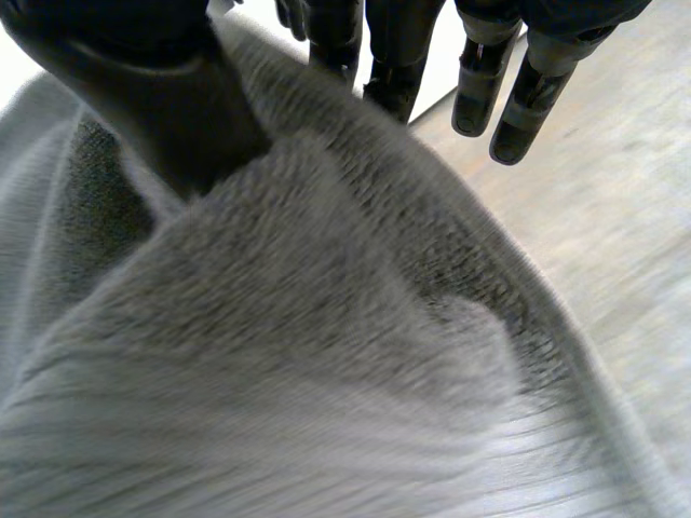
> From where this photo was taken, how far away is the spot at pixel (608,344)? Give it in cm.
54.5 cm
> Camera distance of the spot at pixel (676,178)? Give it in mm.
616 mm
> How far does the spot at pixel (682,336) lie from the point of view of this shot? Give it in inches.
20.1 in
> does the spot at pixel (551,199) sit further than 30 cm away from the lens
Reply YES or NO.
YES
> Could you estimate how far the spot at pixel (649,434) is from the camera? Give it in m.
0.477 m
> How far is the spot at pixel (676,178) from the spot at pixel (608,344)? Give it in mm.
280 mm
